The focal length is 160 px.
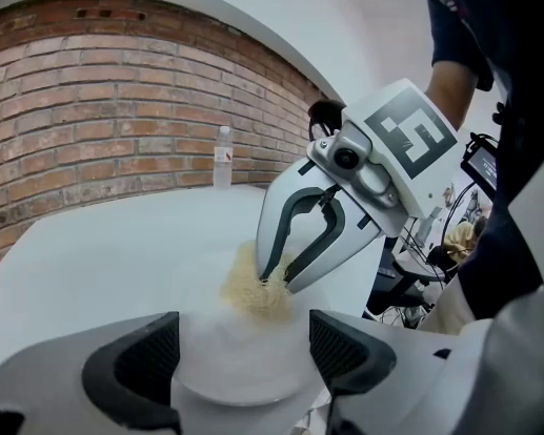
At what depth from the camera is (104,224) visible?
214 mm

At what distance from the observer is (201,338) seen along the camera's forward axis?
0.089 meters

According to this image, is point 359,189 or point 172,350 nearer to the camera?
point 172,350

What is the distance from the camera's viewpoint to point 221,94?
0.528 meters

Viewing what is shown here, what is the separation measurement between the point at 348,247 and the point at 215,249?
0.165 m

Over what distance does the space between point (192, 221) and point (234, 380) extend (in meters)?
0.272

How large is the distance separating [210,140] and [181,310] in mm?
613

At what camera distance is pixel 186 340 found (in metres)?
0.084

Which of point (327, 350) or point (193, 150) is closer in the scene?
point (327, 350)

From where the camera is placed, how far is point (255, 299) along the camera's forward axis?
0.395 feet

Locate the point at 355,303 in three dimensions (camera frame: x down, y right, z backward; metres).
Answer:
(0.090, 0.093, -0.152)

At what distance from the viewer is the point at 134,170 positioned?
1.243 feet

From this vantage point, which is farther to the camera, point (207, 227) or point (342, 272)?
point (207, 227)

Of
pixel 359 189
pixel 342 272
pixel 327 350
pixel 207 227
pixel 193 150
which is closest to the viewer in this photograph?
pixel 327 350

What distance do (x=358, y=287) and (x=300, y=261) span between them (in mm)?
109

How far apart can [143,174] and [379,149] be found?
577mm

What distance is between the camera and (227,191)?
1.838 ft

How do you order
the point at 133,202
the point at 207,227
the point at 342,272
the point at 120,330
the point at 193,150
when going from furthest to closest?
the point at 193,150 → the point at 133,202 → the point at 207,227 → the point at 342,272 → the point at 120,330

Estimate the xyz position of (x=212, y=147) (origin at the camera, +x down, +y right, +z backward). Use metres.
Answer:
(-0.280, -0.226, -0.573)

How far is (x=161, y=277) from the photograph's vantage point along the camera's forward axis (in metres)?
0.137

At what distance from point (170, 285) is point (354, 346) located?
0.161m

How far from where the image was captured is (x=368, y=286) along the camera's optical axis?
18.1 cm

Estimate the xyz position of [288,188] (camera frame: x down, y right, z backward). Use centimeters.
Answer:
(-2.5, 1.4, -13.6)
